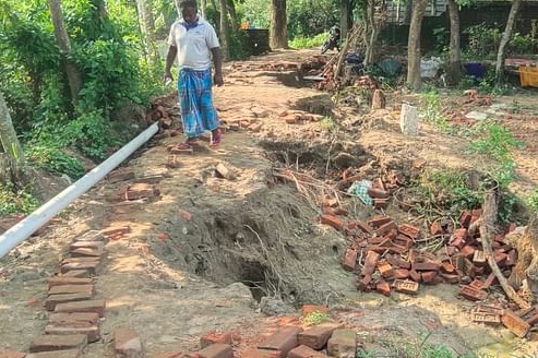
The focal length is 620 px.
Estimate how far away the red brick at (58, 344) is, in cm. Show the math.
Edge pixels: (30, 345), (87, 340)
Physical size ≈ 29.5 cm
Size in pixels = sqrt((87 - 30)^2 + (345 - 340)^2) = 57 px
Depth = focal length * physical size / size in pixels = 620 * 29.5 / 57 = 320.9 cm
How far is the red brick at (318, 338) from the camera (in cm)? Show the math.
Edge pixels: (296, 345), (339, 325)
Physical size ≈ 23.6 cm
Size in pixels = sqrt((339 - 296)^2 + (345 - 325)^2) = 47 px
Depth = focal length * physical size / size in pixels = 620 * 23.6 / 47 = 311.3 cm
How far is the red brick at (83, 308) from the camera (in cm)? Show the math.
Edge pixels: (56, 305), (105, 308)
Physical size ≈ 28.4 cm
Size in pixels = sqrt((105 - 56)^2 + (308 - 305)^2) = 49 px
Depth = focal length * physical size / size in pixels = 620 * 28.4 / 49 = 359.3 cm
